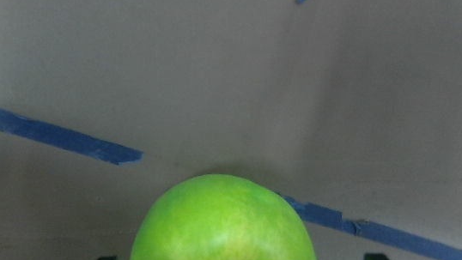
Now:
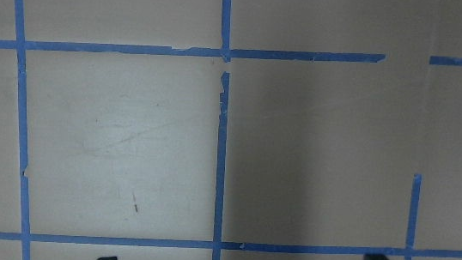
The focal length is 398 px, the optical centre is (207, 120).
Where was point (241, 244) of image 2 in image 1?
hidden
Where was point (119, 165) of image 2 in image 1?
hidden
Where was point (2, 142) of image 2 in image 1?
out of view
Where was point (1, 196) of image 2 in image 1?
out of view
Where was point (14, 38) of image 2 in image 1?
out of view
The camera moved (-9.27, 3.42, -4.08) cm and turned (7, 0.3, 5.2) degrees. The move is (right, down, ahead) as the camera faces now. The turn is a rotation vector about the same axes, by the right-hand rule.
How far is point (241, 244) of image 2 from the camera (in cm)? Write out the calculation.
In image 1: hidden, so can't triangulate
Depth ≈ 49.9 cm
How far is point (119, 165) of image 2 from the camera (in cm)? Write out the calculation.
In image 1: hidden, so can't triangulate
Depth ≈ 48.5 cm
